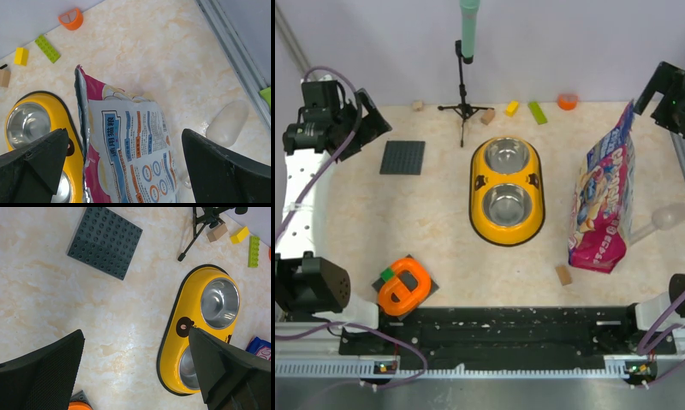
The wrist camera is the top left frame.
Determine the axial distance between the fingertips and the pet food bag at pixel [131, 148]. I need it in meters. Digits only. 0.052
